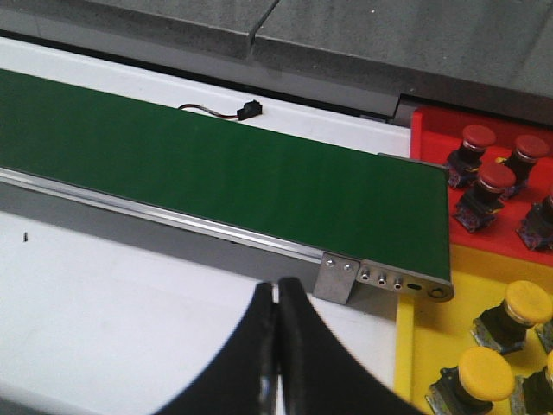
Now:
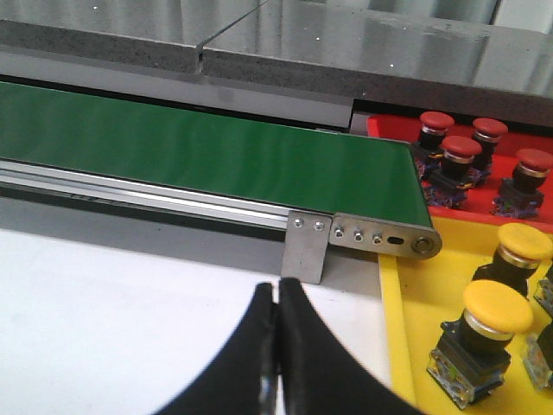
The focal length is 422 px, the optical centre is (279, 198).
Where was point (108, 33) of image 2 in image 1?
[164, 14]
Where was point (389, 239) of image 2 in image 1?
[408, 285]
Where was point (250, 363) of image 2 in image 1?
on the gripper
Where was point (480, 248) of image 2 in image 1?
[498, 276]
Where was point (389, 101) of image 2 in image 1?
[436, 99]
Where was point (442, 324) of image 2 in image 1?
[441, 370]
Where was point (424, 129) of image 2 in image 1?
[465, 143]
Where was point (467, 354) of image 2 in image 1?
[456, 401]
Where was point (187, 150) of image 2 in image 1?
[239, 178]
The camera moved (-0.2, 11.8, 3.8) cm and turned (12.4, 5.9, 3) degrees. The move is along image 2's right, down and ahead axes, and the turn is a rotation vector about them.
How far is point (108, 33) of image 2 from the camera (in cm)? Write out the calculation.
In image 1: (164, 14)
Lens distortion: small
Corrected for the turn = (164, 14) rotated by (-12.4, -5.9, -3) degrees = (118, 118)
Shift in y = 118 − 33 = 85 px
Pixels from centre = 118 − 198 = -80 px
Depth = (focal length × move down − pixels from centre × move ahead) / shift = (422 × 11.8 − (-80) × 3.8) / 85 = (4979.6 − (-304)) / 85 = 5283.6 / 85 = 62.2 cm
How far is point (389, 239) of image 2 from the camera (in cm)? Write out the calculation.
In image 1: (408, 285)
Lens distortion: small
Corrected for the turn = (408, 285) rotated by (-12.4, -5.9, -3) degrees = (376, 376)
Shift in y = 376 − 239 = 137 px
Pixels from centre = 376 − 198 = 178 px
Depth = (focal length × move down − pixels from centre × move ahead) / shift = (422 × 11.8 − 178 × 3.8) / 137 = (4979.6 − 676.4) / 137 = 4303.2 / 137 = 31.4 cm
